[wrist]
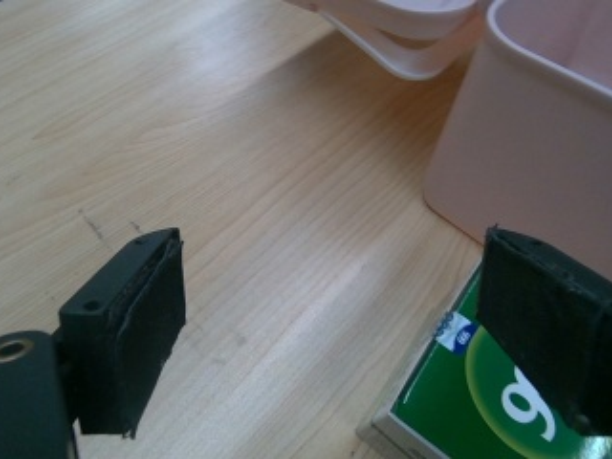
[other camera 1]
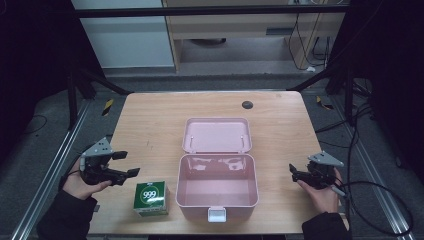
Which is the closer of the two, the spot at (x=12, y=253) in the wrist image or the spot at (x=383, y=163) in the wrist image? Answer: When the spot at (x=12, y=253) in the wrist image and the spot at (x=383, y=163) in the wrist image are compared by distance to the camera, the closer is the spot at (x=12, y=253) in the wrist image.
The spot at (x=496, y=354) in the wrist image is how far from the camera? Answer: The z-distance from the camera to the spot at (x=496, y=354) in the wrist image is 6.2 inches.
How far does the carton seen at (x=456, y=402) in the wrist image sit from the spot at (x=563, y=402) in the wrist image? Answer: The distance separating the spot at (x=563, y=402) in the wrist image and the carton seen at (x=456, y=402) in the wrist image is roughly 3.1 inches.
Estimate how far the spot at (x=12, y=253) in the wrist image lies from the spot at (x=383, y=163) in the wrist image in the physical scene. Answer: In the real scene, the spot at (x=383, y=163) in the wrist image and the spot at (x=12, y=253) in the wrist image are separated by 9.9 inches, point to point.
